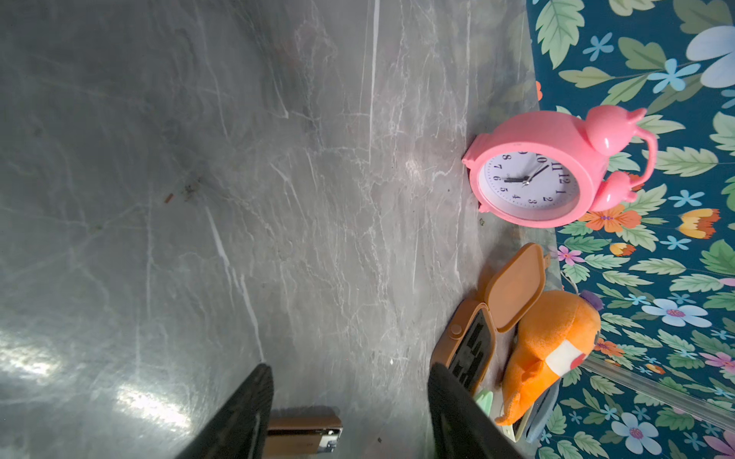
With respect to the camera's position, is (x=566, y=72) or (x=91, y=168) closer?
(x=91, y=168)

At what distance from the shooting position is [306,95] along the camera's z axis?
0.158 meters

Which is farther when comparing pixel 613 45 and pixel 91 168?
pixel 613 45

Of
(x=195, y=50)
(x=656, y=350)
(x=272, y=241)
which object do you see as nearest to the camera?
(x=195, y=50)

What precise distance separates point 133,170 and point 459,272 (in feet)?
0.990

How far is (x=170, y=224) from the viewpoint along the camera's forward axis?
0.125 m

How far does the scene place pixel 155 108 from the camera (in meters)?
0.115

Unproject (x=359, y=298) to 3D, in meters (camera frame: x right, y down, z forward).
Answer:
(0.003, 0.052, 0.210)

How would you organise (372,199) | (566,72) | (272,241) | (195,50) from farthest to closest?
(566,72) → (372,199) → (272,241) → (195,50)

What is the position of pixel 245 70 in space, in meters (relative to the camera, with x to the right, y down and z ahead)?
(-0.058, -0.080, 0.136)

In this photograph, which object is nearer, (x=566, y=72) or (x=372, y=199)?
(x=372, y=199)

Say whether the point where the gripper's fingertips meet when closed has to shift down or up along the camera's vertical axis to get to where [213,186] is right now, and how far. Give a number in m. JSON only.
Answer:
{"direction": "up", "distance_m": 0.072}

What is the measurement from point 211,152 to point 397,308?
0.628ft

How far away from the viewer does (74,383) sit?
0.367 feet

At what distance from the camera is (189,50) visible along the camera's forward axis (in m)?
0.120

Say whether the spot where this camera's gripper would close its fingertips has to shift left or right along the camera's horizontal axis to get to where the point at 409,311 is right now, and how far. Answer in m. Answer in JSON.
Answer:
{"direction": "right", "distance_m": 0.053}

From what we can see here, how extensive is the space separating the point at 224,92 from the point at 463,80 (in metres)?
0.226

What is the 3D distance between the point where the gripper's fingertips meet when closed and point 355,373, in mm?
140

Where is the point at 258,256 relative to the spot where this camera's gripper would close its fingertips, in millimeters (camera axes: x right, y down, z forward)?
(-58, -36, 59)

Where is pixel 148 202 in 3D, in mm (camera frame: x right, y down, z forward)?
(-96, -12, 119)

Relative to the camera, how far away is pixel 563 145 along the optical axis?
0.663ft

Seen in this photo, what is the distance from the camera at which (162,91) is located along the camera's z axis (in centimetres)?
11.6

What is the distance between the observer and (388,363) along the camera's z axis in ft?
0.804

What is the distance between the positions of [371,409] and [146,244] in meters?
0.222

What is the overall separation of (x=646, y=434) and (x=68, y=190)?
1173 mm

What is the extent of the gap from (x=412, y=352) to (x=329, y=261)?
0.151 metres

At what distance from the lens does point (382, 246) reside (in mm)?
218
